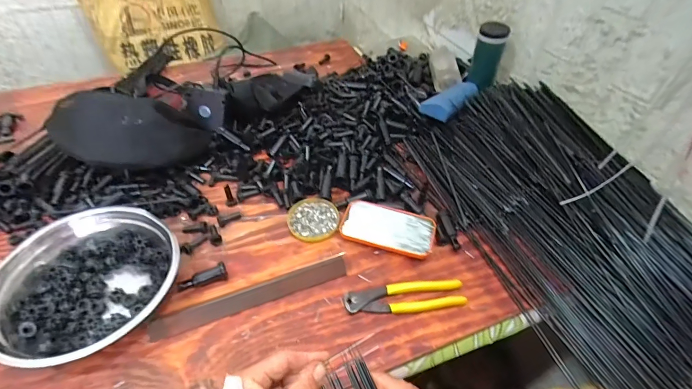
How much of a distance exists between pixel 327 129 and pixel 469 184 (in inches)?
11.29

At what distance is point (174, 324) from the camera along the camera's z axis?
46.6cm

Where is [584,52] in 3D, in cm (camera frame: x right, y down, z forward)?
(43.6, -26.0, 65.0)

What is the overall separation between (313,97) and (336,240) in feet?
1.207

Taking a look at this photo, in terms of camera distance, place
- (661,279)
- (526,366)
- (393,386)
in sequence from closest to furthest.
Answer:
(393,386), (661,279), (526,366)

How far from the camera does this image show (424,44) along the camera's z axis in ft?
3.649

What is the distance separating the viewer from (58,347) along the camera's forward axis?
43.1 centimetres

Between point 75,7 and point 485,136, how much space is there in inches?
70.28

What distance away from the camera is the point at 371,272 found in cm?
53.0

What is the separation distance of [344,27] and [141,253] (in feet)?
4.950

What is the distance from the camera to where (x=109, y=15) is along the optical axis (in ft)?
4.521

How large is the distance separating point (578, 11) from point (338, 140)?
0.494 m

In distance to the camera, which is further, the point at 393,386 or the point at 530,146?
the point at 530,146

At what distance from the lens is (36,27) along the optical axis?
1509 mm

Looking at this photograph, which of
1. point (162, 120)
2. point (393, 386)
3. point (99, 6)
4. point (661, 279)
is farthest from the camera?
point (99, 6)

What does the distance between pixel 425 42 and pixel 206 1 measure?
96.0cm

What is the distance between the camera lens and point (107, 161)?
591mm

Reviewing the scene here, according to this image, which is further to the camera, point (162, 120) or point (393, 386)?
point (162, 120)

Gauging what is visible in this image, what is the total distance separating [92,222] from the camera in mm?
492

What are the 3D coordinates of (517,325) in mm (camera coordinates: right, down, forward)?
(244, 186, 506)

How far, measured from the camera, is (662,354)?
0.459 meters

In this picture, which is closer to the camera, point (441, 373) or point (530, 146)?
point (530, 146)

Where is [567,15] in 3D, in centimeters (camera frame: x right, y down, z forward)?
(41.4, -33.5, 66.4)
